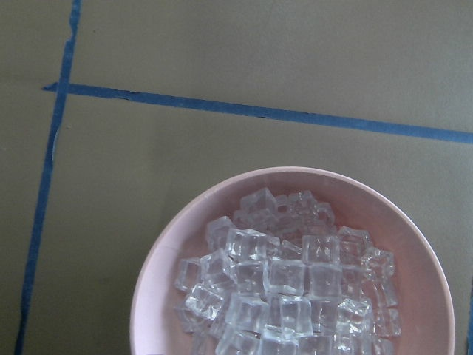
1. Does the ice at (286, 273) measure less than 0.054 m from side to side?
yes
